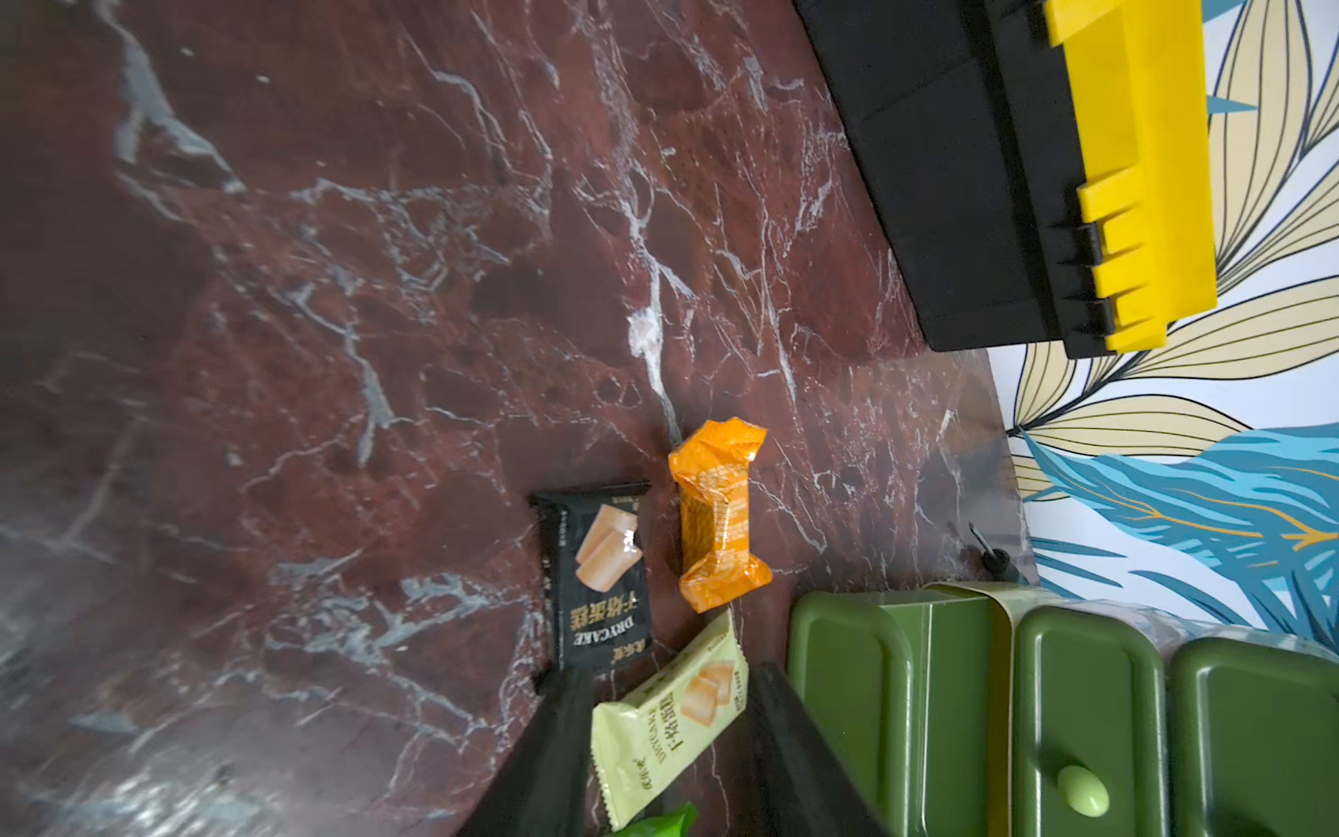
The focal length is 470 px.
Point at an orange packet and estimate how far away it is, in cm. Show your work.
Pixel: (717, 515)
Opposite edges: (716, 421), (724, 604)
Span in the image = √((724 − 716)² + (604 − 421)²) = 183 px
Physical span ≈ 8.5 cm
Depth = focal length × physical span ÷ span in the image = 470 × 8.5 ÷ 183 = 21.8 cm
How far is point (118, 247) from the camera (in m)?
0.119
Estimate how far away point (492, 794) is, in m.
0.062
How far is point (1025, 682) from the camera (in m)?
0.324
